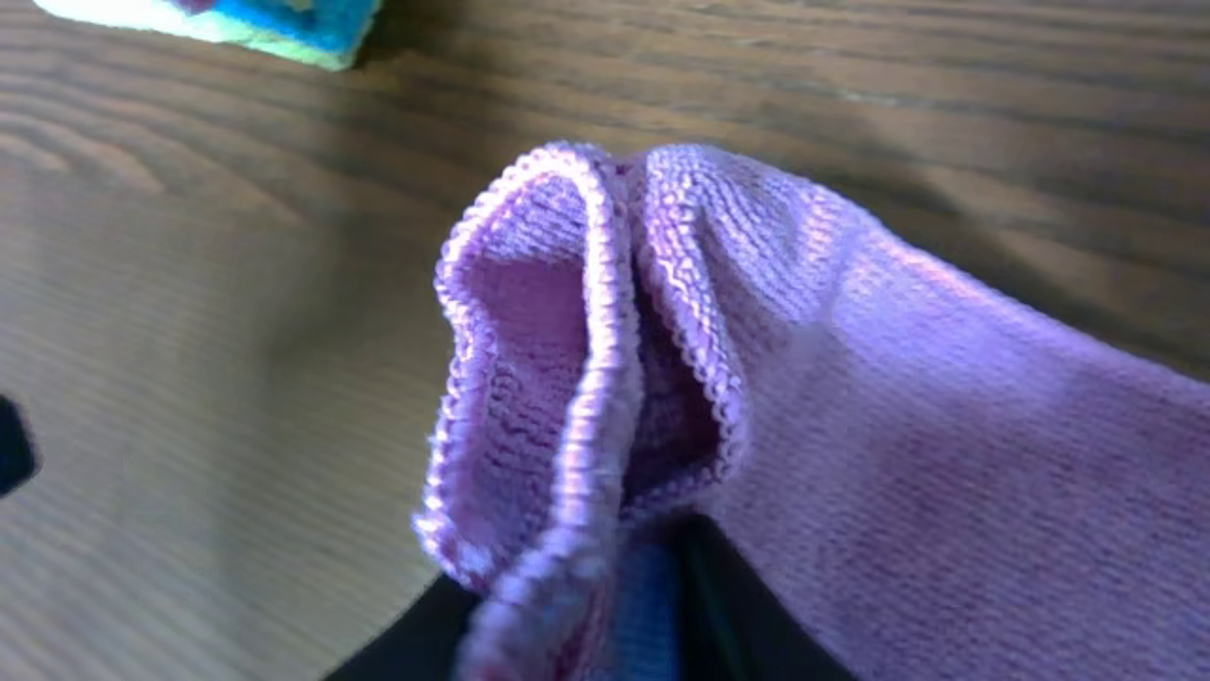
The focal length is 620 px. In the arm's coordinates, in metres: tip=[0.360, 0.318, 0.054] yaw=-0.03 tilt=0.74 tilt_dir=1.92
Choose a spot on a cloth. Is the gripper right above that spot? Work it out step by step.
Cloth: pixel (917, 470)
Spot straight below the gripper: (598, 562)
Gap right in the picture ≈ 0.054 m
Gap up in the picture ≈ 0.016 m
Picture right, in the arm's axes = (cos(yaw), sin(yaw)) = (cos(-0.03), sin(-0.03)) = (1.000, -0.030)
Picture up, in the arm's axes = (-sin(yaw), cos(yaw)) = (0.030, 1.000)
Move = gap right × picture right + gap up × picture up = 0.054 × (1.000, -0.030) + 0.016 × (0.030, 1.000) = (0.054, 0.014) m
Target = tip + move = (0.360, 0.318) + (0.054, 0.014) = (0.414, 0.332) m
Length of the move = √(0.054² + 0.014²) = 0.056 m
Lined up (within 0.02 m)? 0.056 ≥ 0.02, so no
